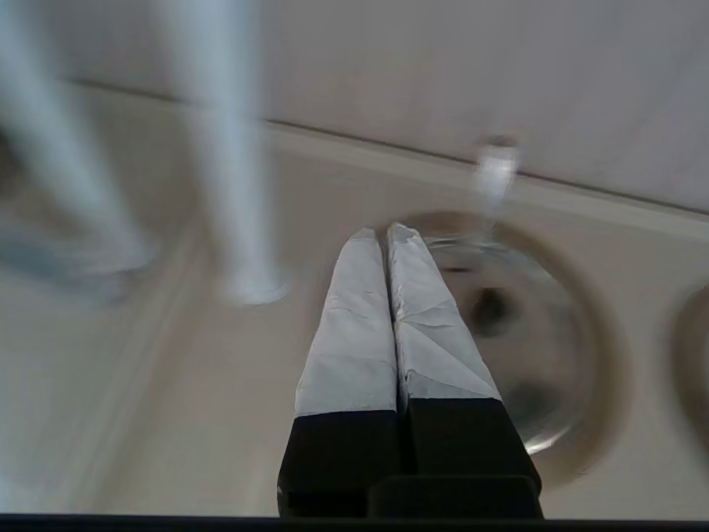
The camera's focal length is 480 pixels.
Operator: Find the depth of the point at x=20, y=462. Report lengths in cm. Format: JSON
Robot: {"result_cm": 39}
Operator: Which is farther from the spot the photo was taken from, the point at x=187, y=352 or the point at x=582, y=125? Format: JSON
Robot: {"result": "point at x=582, y=125"}
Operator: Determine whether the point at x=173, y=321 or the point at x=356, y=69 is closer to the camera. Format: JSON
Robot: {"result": "point at x=173, y=321"}
